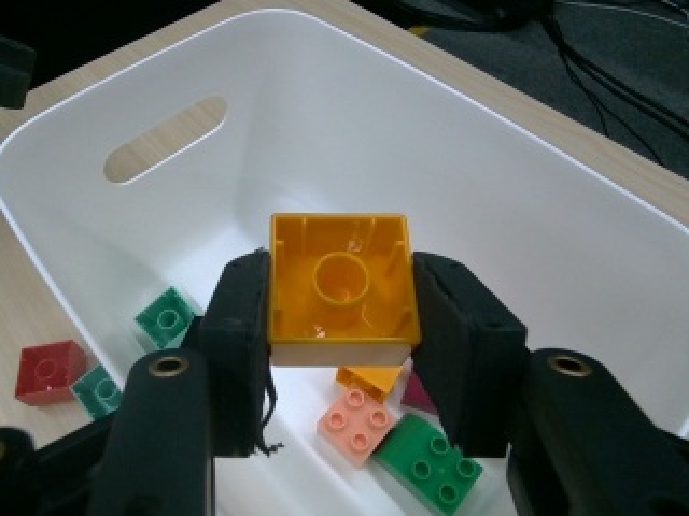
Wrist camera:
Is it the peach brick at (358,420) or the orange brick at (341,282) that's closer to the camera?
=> The orange brick
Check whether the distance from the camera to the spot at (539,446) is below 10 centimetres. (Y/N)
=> Y
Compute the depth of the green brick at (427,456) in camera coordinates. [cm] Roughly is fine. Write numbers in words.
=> Twenty-five centimetres
